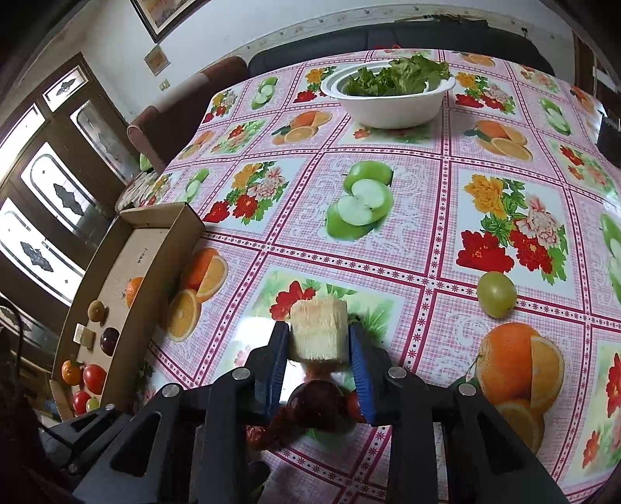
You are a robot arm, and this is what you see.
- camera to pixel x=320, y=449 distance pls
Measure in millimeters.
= 99
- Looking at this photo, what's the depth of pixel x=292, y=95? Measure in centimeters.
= 32
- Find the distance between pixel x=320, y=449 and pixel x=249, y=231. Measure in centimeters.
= 17
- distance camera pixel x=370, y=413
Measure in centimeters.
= 6
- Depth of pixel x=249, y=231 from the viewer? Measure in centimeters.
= 20
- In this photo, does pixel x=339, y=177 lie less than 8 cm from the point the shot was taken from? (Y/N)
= N
